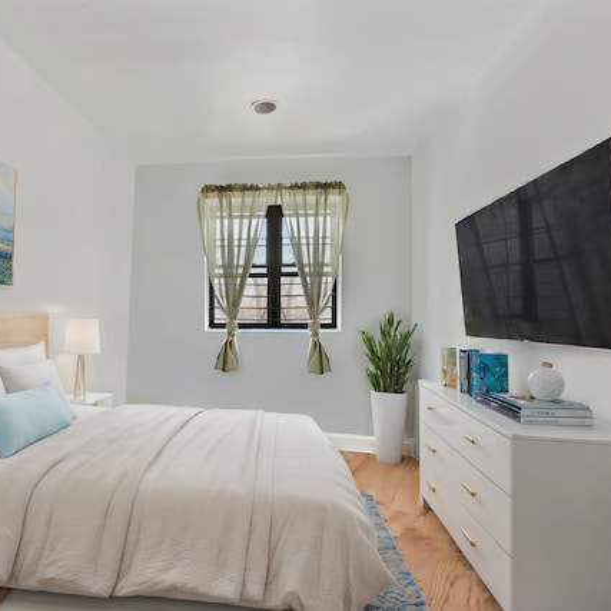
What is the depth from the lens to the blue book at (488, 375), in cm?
229.1
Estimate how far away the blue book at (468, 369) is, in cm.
244.9
